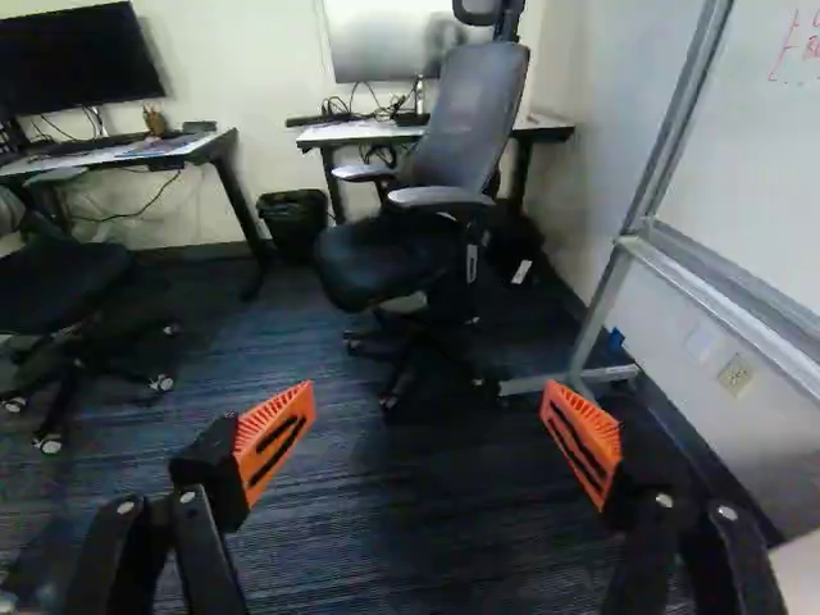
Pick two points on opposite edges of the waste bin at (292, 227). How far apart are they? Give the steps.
True span ≈ 42.3 cm
Opposite edges: (292, 191), (292, 262)
Span in pixels = 262 − 191 = 71 px
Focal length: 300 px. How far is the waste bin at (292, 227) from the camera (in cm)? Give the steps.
Depth = focal length × true span / span in pixels = 300 × 42.3 / 71 = 178.7 cm
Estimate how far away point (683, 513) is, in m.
0.10
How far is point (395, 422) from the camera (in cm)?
110.7
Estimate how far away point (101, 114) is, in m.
1.50
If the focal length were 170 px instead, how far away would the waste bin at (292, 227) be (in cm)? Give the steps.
Depth = focal length × true span / span in pixels = 170 × 42.3 / 71 = 101.3 cm
